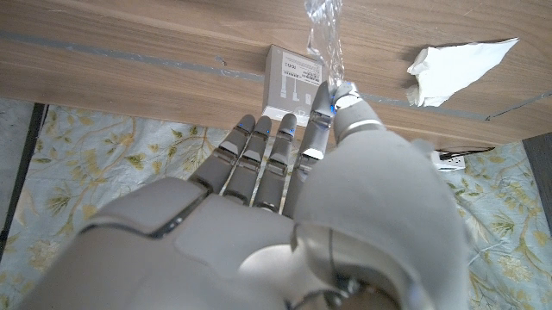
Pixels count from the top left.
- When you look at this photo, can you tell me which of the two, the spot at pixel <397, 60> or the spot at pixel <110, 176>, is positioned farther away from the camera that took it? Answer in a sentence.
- The spot at pixel <110, 176> is more distant.
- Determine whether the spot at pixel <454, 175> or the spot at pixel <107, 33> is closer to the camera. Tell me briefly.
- Going with the spot at pixel <107, 33>.
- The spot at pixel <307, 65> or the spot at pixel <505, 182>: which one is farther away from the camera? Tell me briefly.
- Farther: the spot at pixel <505, 182>
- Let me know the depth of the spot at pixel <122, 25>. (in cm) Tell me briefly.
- Maybe 28.4 cm.
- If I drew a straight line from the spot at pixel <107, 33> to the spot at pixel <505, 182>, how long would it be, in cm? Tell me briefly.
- About 110.9 cm.
